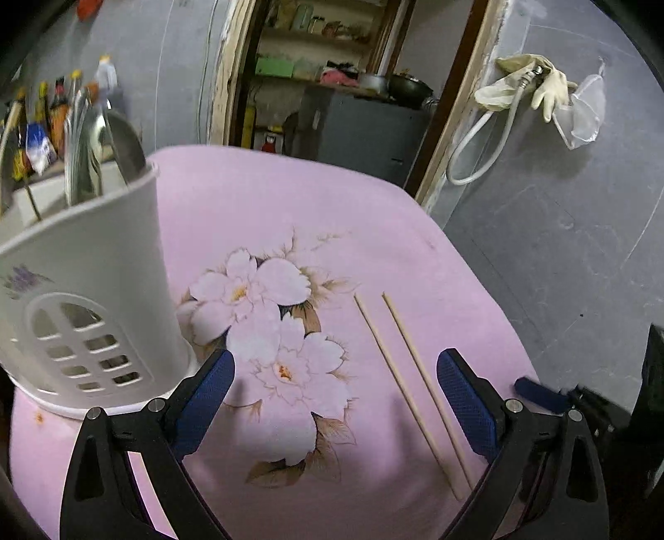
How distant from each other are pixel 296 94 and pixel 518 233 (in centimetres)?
168.8

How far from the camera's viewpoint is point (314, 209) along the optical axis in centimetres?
30.1

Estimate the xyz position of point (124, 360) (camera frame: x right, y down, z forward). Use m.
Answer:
(-0.089, 0.034, 0.077)

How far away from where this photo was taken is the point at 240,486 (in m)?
0.10

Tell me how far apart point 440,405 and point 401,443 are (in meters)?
0.04

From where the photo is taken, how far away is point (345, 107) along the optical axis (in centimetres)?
85.0

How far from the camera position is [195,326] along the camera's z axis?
16.1 centimetres

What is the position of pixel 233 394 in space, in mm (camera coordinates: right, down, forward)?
(-60, 69, 134)

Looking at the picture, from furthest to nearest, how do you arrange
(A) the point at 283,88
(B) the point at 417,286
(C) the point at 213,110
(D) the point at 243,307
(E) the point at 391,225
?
(A) the point at 283,88 > (C) the point at 213,110 > (E) the point at 391,225 > (B) the point at 417,286 > (D) the point at 243,307

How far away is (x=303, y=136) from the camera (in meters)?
1.15

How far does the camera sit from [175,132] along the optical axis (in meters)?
0.49

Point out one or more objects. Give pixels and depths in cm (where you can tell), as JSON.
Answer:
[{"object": "grey cabinet", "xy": [361, 129], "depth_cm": 93.8}, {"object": "pink flowered cloth", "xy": [257, 208], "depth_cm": 27.2}, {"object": "white utensil holder", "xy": [87, 299]}]

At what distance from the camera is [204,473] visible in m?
0.10

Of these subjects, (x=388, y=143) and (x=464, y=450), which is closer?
(x=464, y=450)

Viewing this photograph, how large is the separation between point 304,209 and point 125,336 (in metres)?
0.25

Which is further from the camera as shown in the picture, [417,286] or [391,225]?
[391,225]

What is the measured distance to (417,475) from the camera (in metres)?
0.12

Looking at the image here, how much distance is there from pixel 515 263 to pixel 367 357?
674 millimetres
